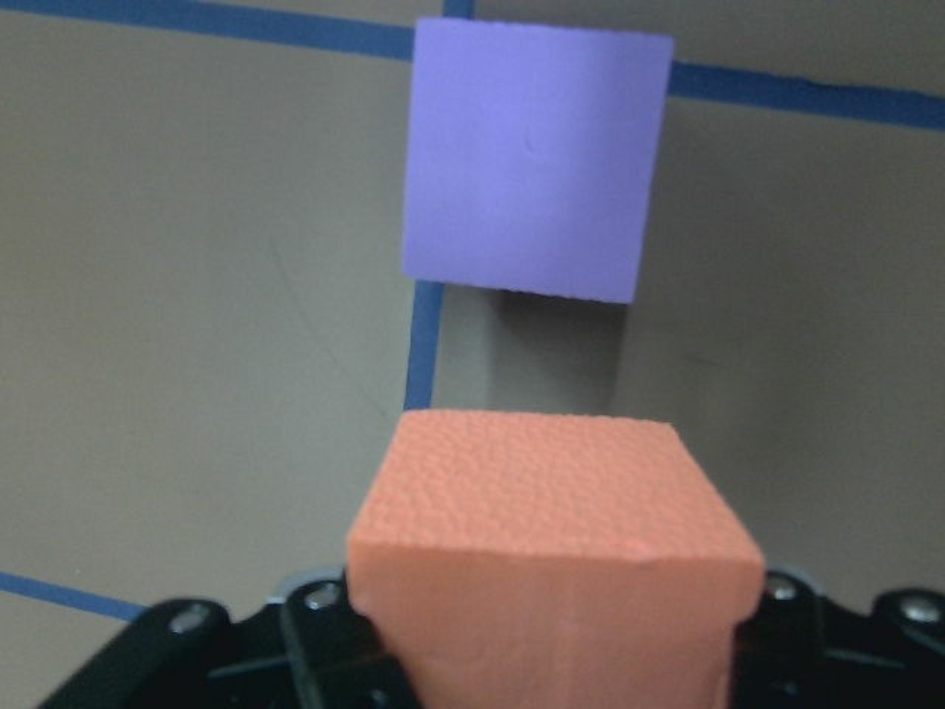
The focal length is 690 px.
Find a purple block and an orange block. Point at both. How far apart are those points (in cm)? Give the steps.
Purple block: pixel (532, 155), depth ≈ 16.5 cm
Orange block: pixel (554, 562), depth ≈ 9.9 cm
Difference across the image ≈ 7.7 cm
Depth difference = 16.5 - 9.9 = 6.6 cm
Distance = √(difference across the image² + depth difference²) = √(7.7² + 6.6²) = 10.1 cm
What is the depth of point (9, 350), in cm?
27.8
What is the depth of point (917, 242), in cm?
21.8
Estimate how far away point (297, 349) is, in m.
0.259
